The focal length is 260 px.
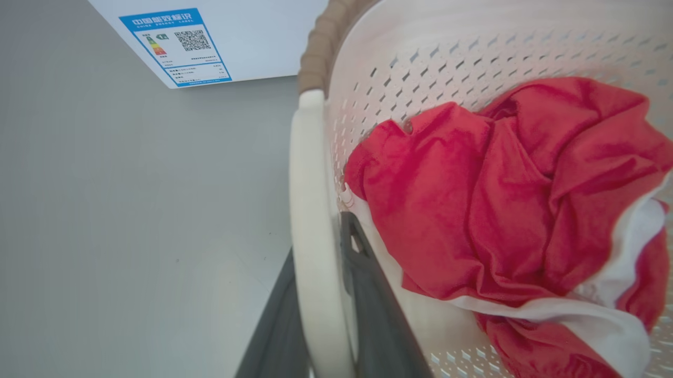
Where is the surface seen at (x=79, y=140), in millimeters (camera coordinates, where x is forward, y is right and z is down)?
(232, -237, -53)

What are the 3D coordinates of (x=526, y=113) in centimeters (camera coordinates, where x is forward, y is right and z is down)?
(18.8, 14.1, -6.2)

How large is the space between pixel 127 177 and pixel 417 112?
0.259 m

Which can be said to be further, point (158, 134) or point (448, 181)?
point (158, 134)

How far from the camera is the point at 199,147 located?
245 mm

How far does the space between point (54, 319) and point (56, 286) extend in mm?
29

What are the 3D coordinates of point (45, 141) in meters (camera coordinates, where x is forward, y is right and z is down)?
(0.228, -0.269, -0.052)

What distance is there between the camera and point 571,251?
161 mm

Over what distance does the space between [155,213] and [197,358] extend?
0.132 m

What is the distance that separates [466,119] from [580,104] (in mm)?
83

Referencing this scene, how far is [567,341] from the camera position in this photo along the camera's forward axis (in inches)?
5.50

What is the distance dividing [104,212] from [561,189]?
0.362 meters

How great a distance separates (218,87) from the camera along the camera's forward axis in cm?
25.4

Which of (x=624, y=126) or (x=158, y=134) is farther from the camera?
(x=158, y=134)

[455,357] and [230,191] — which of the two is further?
[230,191]

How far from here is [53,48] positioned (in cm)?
24.1

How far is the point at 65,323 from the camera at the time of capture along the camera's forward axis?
21.0 cm

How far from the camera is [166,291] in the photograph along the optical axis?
22.5 centimetres

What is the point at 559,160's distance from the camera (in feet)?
0.581

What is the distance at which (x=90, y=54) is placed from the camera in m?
0.245

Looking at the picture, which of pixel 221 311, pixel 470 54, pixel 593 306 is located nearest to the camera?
pixel 593 306

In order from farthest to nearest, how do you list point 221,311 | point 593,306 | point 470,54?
1. point 221,311
2. point 470,54
3. point 593,306

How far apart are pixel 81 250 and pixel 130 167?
84mm
